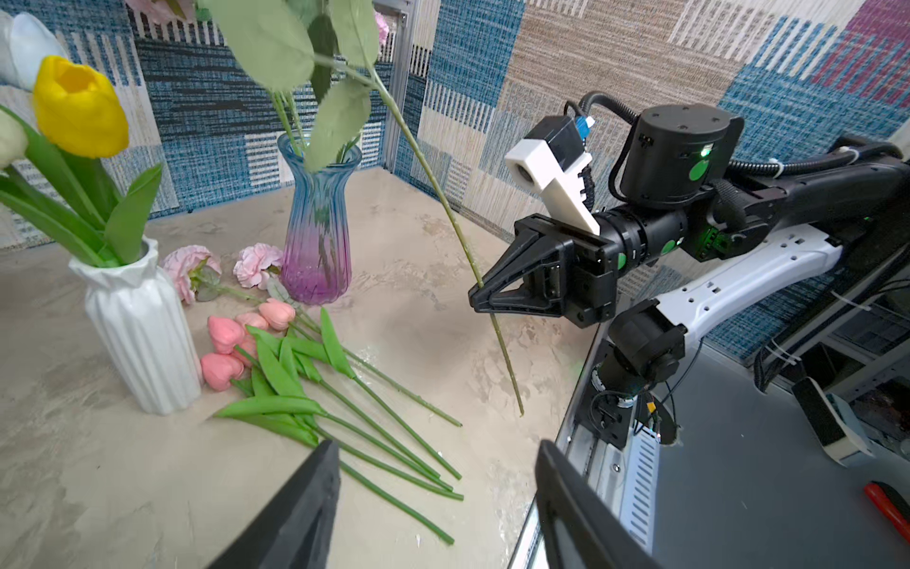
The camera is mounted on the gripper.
the pink tulip @ x=222, y=368 horizontal side vs hand: left
required lateral move for the white vase: left
remaining stroke from the jaw tips to the white vase: 0.154 m
gripper approach distance the pink tulip @ x=222, y=368: 0.211 m
